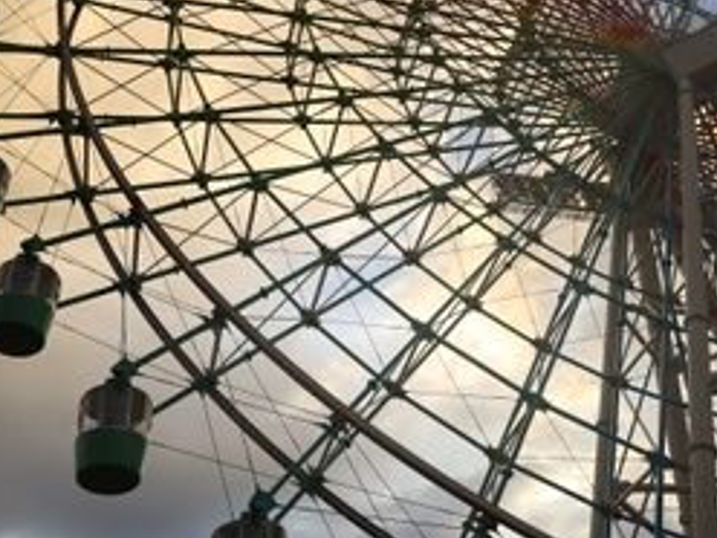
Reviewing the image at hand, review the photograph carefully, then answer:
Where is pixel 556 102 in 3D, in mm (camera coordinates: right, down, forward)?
(3361, -2833, 17742)

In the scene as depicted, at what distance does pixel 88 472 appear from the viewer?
12.9m

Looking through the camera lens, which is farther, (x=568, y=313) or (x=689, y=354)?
(x=568, y=313)

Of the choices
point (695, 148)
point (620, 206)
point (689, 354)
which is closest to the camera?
point (689, 354)

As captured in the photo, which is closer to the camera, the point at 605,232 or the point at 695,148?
the point at 695,148

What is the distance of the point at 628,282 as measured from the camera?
1711cm

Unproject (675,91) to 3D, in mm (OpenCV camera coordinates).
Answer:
(5149, -2901, 17028)

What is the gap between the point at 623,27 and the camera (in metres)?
17.6

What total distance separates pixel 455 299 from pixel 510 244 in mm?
1553

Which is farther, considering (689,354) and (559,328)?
(559,328)

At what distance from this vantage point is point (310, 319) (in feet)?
49.8

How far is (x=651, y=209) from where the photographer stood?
59.5 feet

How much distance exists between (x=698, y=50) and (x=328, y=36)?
19.1ft

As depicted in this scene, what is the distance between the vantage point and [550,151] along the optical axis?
17971 millimetres

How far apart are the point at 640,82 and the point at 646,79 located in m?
0.11

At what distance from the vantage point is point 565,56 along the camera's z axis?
17.5 m

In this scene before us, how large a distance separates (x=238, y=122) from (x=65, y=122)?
102 inches

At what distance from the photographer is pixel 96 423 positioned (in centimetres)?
1322

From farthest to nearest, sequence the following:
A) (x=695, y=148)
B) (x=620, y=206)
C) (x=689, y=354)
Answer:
(x=620, y=206) → (x=695, y=148) → (x=689, y=354)

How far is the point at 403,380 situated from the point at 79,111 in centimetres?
600

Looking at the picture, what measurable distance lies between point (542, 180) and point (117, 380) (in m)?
8.24

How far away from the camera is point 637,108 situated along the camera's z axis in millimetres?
17675

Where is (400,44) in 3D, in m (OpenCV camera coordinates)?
(0.67, -3.62, 16.80)
